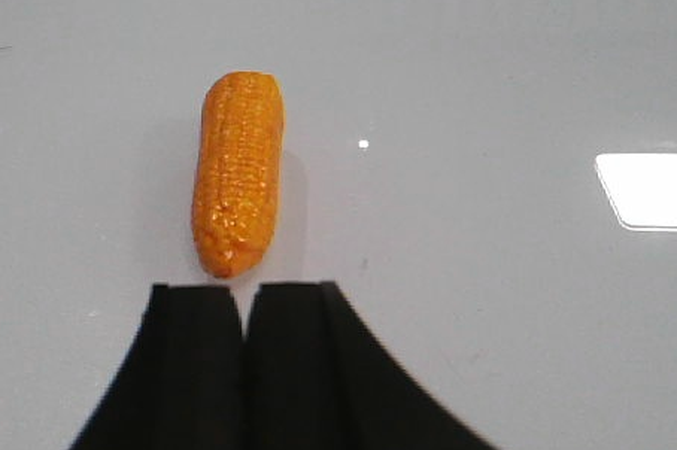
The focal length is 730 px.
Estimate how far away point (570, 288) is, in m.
0.316
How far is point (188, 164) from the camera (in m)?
0.404
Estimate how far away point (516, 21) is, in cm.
51.3
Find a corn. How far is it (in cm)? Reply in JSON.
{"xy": [243, 113], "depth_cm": 36.0}
